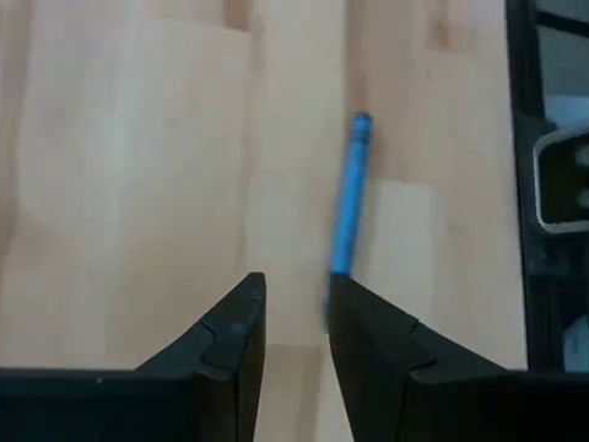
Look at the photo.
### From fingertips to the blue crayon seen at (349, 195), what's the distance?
I estimate 2.6 inches.

